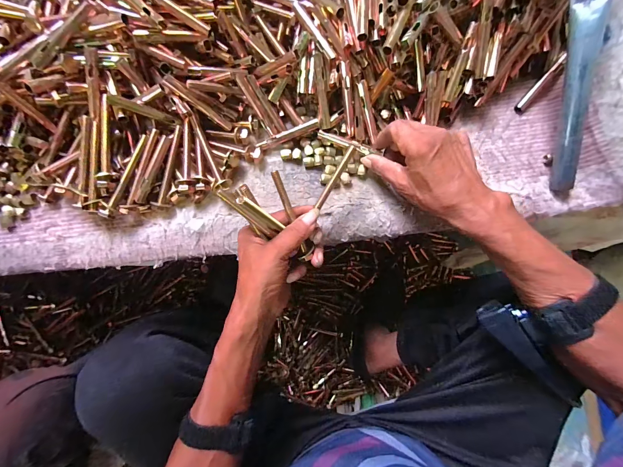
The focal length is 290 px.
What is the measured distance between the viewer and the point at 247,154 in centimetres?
35.9

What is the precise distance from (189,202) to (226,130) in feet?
0.335

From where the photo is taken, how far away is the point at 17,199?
0.350 metres

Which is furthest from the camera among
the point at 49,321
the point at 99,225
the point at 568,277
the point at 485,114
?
the point at 49,321

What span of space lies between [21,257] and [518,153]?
2.125 feet

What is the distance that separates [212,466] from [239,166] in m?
0.325

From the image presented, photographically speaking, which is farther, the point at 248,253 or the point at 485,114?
the point at 485,114

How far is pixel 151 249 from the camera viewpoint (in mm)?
353

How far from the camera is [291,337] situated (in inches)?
29.32

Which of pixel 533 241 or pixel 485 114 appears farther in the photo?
pixel 485 114

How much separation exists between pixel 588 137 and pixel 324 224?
344 mm

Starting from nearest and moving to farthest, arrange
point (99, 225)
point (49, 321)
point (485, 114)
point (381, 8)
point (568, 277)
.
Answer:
point (568, 277), point (381, 8), point (99, 225), point (485, 114), point (49, 321)

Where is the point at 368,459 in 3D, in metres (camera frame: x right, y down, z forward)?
(0.062, 0.246, 0.311)

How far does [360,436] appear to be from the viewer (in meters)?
0.361

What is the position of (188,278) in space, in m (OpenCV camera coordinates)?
(-0.327, 0.120, 0.762)

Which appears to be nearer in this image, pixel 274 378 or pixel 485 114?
pixel 485 114

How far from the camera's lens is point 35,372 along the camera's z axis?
381 millimetres

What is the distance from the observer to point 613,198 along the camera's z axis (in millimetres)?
350

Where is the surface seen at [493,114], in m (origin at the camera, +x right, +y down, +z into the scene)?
(0.248, -0.163, 0.390)

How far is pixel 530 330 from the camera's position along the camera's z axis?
290 mm

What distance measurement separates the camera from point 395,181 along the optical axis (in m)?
0.322

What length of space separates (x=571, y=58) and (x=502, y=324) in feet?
0.994

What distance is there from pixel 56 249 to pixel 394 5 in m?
0.479
